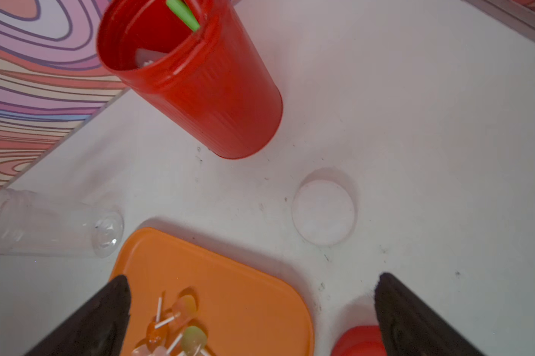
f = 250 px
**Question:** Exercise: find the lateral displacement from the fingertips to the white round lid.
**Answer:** Right 5.9 cm.

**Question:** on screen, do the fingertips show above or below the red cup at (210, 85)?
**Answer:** Below.

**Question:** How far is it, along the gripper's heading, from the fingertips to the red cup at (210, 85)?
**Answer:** 12.7 cm.

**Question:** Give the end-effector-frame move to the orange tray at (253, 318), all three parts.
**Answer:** Left 0.3 cm, then down 13.8 cm, then forward 7.2 cm.

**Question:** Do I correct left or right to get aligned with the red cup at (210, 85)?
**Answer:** Left.

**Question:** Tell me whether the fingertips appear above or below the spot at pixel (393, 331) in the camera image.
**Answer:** Above.

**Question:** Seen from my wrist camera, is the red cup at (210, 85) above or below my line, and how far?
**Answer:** Up 3.9 cm.

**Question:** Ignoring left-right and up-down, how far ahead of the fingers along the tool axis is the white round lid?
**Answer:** 11.4 cm.

